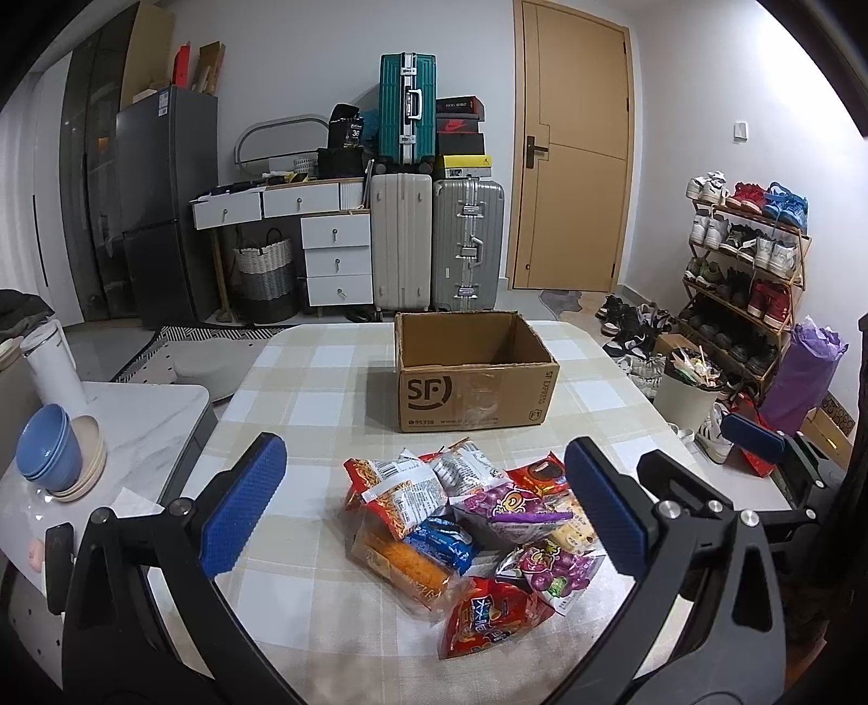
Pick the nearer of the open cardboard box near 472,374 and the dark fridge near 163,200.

The open cardboard box is nearer.

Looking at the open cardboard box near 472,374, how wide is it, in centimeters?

Probably around 19.0 cm.

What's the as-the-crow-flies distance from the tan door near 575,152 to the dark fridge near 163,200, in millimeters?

Around 2905 mm, point to point.

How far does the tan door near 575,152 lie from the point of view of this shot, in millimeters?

It's roughly 2111 mm from the lens.

